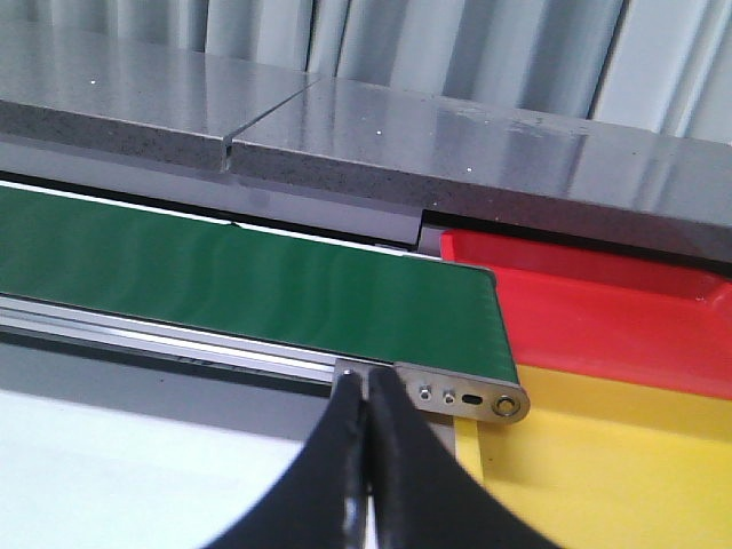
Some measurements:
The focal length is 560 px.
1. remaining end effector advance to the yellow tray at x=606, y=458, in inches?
~8.1 inches
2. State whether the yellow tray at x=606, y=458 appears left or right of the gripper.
right
